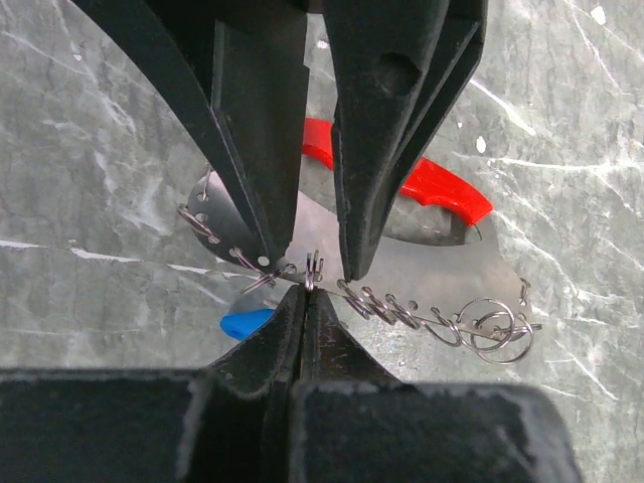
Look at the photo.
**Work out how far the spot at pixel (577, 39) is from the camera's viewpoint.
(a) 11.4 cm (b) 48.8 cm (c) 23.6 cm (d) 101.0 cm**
c

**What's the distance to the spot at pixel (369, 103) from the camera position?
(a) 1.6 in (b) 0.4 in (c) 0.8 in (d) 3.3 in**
d

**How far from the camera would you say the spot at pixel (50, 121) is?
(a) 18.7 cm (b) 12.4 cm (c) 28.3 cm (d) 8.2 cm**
a

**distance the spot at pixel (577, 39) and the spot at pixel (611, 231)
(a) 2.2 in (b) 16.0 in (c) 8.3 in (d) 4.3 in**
d

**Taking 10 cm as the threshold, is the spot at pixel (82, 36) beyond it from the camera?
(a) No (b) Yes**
b

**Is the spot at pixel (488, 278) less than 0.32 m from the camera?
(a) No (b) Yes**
b

